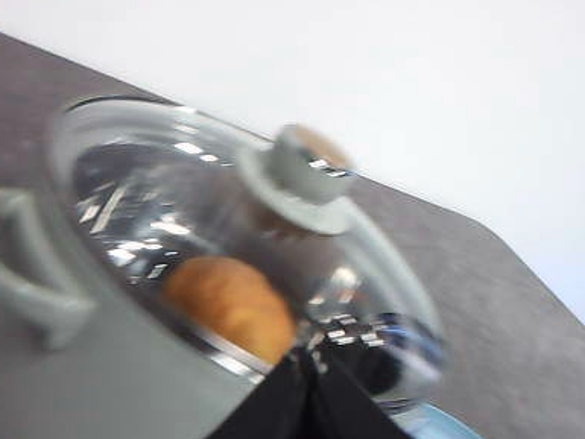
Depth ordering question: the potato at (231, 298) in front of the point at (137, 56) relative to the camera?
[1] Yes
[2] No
1
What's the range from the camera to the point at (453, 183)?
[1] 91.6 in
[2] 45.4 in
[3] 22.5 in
2
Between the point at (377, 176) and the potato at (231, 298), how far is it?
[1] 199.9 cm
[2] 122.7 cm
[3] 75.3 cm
3
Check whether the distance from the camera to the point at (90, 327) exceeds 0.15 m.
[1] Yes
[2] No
1
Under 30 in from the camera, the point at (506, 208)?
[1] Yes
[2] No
2
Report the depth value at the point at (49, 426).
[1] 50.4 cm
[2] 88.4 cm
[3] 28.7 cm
3
